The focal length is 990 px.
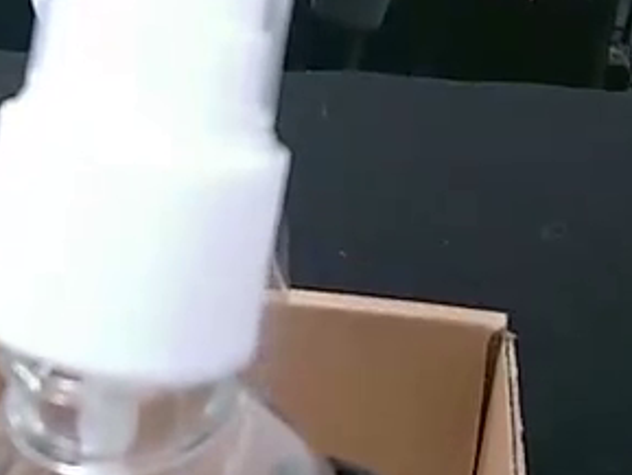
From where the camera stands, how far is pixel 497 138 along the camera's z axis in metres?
0.34

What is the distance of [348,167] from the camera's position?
0.33 meters

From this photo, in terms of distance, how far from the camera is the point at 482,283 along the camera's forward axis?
0.28 meters

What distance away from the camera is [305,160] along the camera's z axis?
1.085 ft

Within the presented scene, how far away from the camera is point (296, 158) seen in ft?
1.09

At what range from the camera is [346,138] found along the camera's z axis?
342mm

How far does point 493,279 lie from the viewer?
0.28 meters

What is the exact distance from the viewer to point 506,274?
0.918 feet

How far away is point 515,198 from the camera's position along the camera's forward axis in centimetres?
31.0
